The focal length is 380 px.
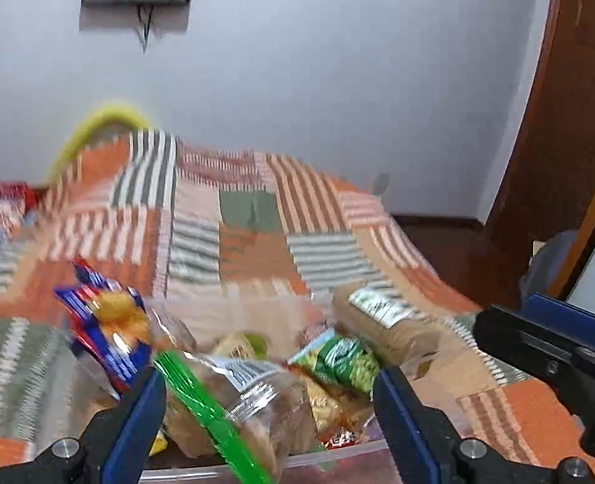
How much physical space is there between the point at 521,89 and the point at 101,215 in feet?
7.560

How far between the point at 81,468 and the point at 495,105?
2.356m

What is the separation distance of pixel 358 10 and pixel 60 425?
1700mm

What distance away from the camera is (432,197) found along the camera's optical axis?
212.8 cm

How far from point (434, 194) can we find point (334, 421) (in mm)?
2078

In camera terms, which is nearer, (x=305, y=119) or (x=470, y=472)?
(x=470, y=472)

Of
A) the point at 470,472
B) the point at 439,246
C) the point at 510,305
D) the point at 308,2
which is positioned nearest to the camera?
the point at 470,472

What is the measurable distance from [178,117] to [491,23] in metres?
1.676

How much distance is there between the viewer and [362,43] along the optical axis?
1497 mm

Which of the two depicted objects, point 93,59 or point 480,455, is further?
point 93,59

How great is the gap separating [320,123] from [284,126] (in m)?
0.168

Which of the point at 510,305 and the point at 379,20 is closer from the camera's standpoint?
the point at 379,20

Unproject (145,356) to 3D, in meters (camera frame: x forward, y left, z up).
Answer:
(0.208, 0.091, -0.067)

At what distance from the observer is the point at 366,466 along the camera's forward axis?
196 millimetres

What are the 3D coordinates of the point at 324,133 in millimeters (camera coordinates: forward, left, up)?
(1690, -128, 496)

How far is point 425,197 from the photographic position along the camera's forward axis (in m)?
2.109

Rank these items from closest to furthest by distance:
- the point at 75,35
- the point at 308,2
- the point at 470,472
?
the point at 470,472
the point at 75,35
the point at 308,2

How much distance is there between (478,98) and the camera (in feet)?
6.053

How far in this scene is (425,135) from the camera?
6.136 feet

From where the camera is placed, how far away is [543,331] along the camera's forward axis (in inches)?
4.45

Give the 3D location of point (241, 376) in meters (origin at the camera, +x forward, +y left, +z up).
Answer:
(0.172, 0.026, -0.064)

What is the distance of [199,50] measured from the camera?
1.309 m

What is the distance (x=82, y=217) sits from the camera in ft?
1.702
